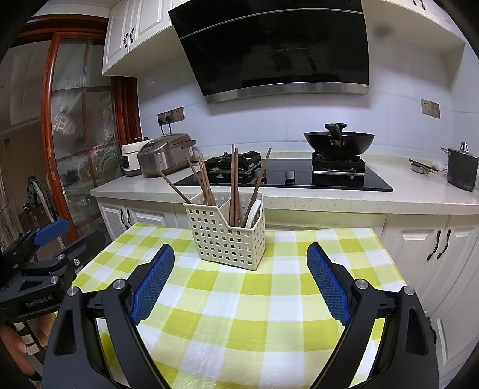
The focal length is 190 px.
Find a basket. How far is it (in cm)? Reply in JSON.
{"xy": [235, 246], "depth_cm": 35.8}
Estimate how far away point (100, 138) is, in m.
1.107
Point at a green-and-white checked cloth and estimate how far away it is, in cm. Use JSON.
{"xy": [221, 326], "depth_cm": 24.6}
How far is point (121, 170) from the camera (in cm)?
139.8
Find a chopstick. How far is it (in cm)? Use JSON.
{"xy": [255, 195], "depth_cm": 38.1}
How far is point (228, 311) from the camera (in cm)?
27.6
